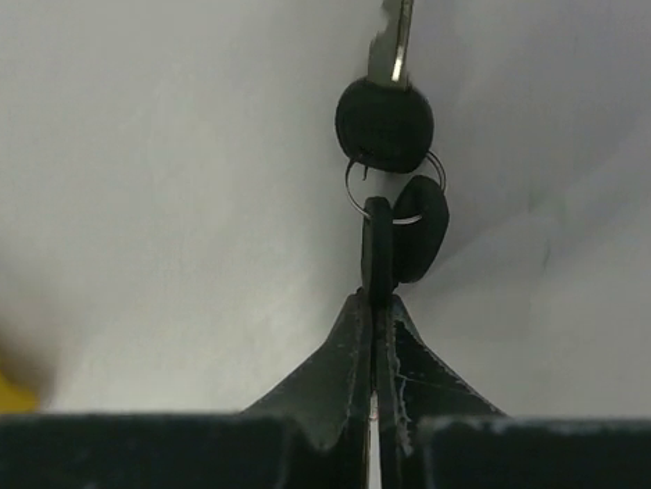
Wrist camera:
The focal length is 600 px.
How far does the point at (387, 85) lie from the point of view of this shot (millimeters)?

138 millimeters

Estimate the distance from the camera to the point at (221, 106). Use millimeters.

147 millimeters

Give me the range from the camera to the point at (357, 13). Use millimeters.

135 millimeters

Give me the range from the camera to the point at (523, 359). Use millimeters.

154 millimeters

Compute the depth of the point at (17, 220) in camera coordinates. Use millimeters.

165 millimeters

Work out how far the point at (221, 106) is from the point at (357, 13). Use millimeters.

39 millimeters

From the camera, how far is the point at (557, 34) (millimeters)?

130 millimeters

distance camera the point at (192, 354)
Use millimeters.

170 millimeters

